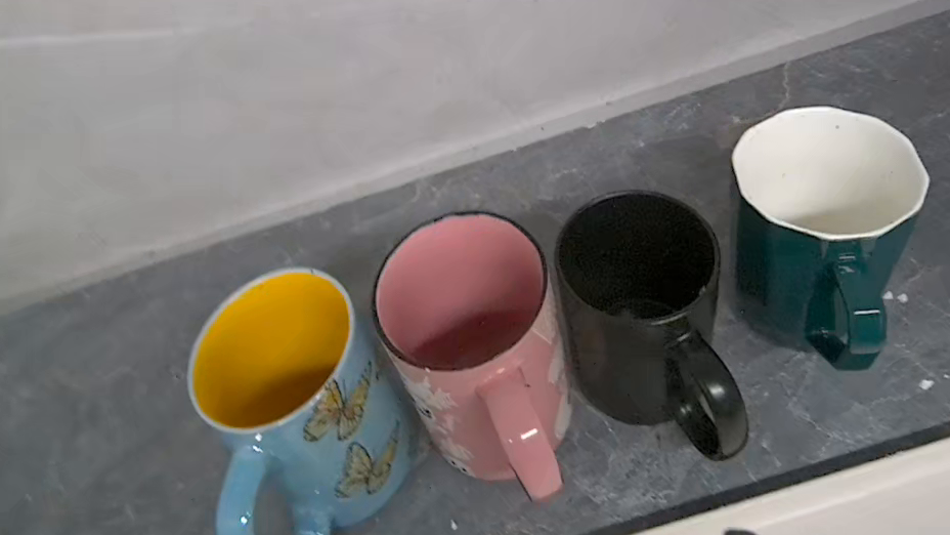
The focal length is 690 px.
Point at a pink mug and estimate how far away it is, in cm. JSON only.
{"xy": [463, 302], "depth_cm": 38.0}
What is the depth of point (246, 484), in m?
0.302
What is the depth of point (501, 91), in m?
0.564
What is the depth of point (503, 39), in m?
0.534
